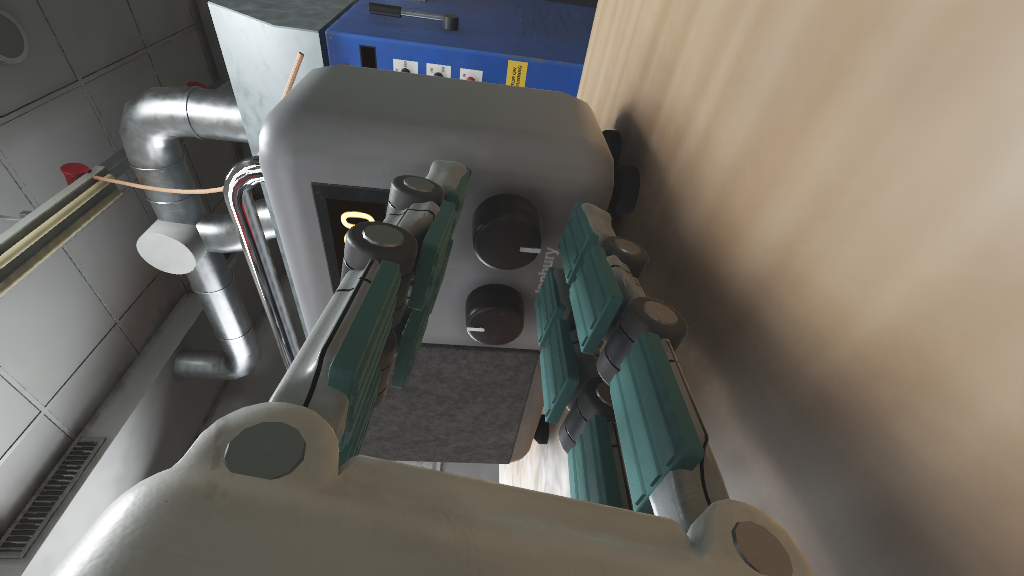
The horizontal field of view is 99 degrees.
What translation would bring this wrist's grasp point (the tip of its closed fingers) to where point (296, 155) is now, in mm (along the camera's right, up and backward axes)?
(-75, 41, -9)

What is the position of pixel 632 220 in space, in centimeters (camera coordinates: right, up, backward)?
(5.3, 3.0, -19.2)

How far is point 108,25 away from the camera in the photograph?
2.42m

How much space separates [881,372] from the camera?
7.4cm

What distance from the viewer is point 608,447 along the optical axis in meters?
0.10

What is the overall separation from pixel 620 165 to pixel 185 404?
3780mm

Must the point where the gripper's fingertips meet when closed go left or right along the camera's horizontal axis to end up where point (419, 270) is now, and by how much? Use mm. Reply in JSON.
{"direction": "left", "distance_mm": 19}

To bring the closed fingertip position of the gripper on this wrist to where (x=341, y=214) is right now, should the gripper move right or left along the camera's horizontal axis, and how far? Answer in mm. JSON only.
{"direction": "left", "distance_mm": 64}

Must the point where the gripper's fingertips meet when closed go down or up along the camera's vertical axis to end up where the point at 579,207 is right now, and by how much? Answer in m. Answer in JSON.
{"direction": "up", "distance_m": 0.021}

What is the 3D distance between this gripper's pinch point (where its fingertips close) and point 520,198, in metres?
0.03

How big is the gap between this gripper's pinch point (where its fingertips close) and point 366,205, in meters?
0.06

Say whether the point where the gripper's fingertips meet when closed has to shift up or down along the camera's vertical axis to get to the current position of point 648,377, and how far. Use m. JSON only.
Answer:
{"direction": "down", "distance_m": 0.024}

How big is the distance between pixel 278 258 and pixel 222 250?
2.30m

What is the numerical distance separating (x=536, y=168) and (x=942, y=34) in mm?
114

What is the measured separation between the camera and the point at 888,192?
75 mm

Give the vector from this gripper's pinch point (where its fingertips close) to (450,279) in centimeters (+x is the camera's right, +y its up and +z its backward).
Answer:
(-2.5, -0.3, -4.9)

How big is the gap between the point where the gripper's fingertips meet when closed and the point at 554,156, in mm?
51

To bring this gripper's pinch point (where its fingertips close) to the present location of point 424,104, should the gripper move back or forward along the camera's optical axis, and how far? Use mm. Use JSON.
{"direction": "forward", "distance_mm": 27}

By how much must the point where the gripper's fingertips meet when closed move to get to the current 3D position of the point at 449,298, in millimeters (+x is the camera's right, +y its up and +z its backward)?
(-27, -12, -57)

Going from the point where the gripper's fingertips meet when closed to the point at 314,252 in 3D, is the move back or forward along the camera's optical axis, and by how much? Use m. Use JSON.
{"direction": "forward", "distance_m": 0.036}
